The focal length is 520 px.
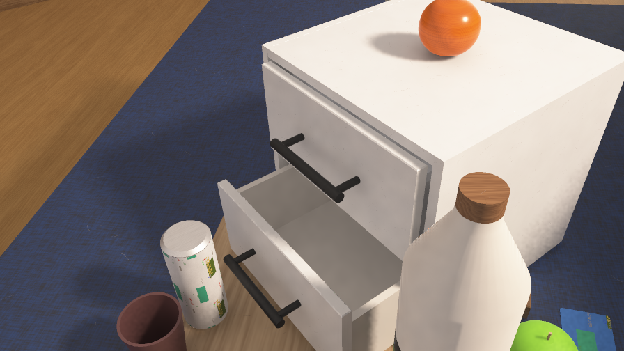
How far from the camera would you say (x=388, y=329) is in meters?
0.544

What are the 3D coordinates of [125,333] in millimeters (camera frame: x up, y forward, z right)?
(-163, 532, -192)

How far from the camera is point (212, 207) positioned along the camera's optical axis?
0.773 meters

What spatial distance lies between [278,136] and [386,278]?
219 mm

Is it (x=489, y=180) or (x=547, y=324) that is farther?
(x=547, y=324)

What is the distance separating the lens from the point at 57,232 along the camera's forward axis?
2.448 ft

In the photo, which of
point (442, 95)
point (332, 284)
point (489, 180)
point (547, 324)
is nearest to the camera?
point (489, 180)

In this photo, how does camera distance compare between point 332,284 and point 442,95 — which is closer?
point 442,95

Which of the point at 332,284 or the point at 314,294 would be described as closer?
the point at 314,294

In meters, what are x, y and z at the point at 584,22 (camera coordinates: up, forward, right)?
(0.357, 1.208, 0.636)

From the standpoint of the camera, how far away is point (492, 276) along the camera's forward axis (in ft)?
1.067

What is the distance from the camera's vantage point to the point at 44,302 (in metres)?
0.651

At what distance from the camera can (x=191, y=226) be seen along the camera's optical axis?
0.551m

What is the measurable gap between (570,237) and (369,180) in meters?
0.375

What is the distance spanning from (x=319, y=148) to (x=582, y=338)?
36.5 cm

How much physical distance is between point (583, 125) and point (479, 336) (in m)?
0.300

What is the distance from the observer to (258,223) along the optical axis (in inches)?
22.06

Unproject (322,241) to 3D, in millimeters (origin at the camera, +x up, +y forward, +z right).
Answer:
(-88, 690, 14)

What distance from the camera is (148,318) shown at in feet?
1.860

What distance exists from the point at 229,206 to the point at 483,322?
356 mm

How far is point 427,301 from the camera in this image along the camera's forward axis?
342 millimetres

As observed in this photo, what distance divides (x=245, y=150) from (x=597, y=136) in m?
0.528

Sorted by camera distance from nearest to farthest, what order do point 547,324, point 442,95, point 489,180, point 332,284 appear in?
point 489,180, point 442,95, point 547,324, point 332,284
